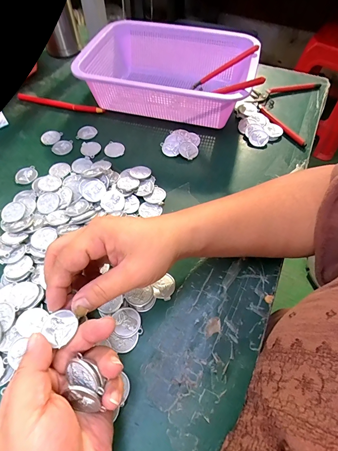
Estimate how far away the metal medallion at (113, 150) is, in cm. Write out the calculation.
Edge pixels: (103, 150), (125, 150)
Physical size across the view ≈ 3.2 cm
Size in pixels = 125 − 103 = 22 px
Focal length ≈ 270 px
Distance from the camera = focal length × physical size ÷ size in pixels = 270 × 3.2 ÷ 22 = 39.3 cm
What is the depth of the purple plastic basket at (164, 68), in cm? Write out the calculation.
Edge pixels: (71, 62), (249, 93)
Physical size across the view ≈ 29.5 cm
Size in pixels = √((249 − 71)² + (93 − 62)²) = 181 px
Distance from the camera = focal length × physical size ÷ size in pixels = 270 × 29.5 ÷ 181 = 44.0 cm
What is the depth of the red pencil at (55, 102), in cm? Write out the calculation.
Edge pixels: (16, 96), (103, 112)
Physical size across the view ≈ 15.0 cm
Size in pixels = √((103 − 16)² + (112 − 96)²) = 88 px
Distance from the camera = focal length × physical size ÷ size in pixels = 270 × 15.0 ÷ 88 = 46.0 cm
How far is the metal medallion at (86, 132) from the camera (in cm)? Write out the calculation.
Edge pixels: (77, 133), (97, 133)
Physical size across the view ≈ 3.2 cm
Size in pixels = 97 − 77 = 20 px
Distance from the camera = focal length × physical size ÷ size in pixels = 270 × 3.2 ÷ 20 = 43.2 cm
